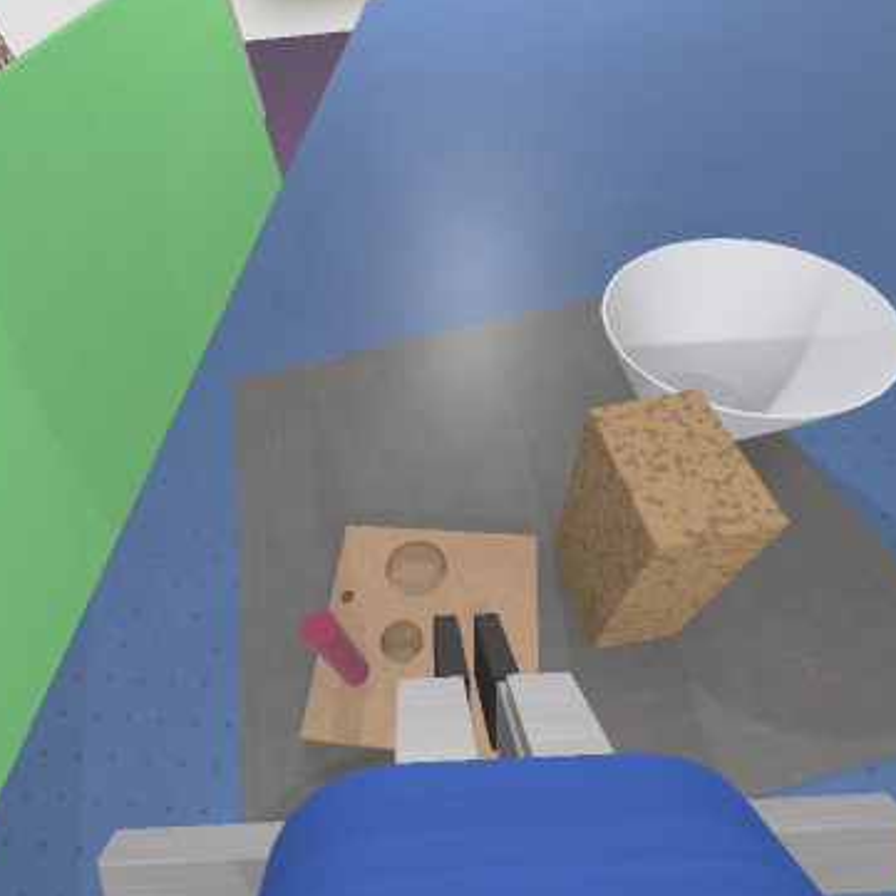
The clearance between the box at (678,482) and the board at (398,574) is 1.0 centimeters.
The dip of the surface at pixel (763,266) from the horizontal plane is 62°.
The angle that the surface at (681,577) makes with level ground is 90°.
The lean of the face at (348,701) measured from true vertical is 90°.
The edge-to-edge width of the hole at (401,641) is 2.2 centimeters.
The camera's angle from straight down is 38°.
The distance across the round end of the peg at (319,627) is 1.5 centimeters.
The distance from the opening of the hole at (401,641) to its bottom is 0.8 centimeters.
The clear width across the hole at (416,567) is 3.5 centimeters.
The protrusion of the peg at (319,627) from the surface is 6.9 centimeters.
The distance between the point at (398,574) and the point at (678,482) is 16.3 centimeters.
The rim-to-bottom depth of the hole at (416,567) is 0.7 centimeters.
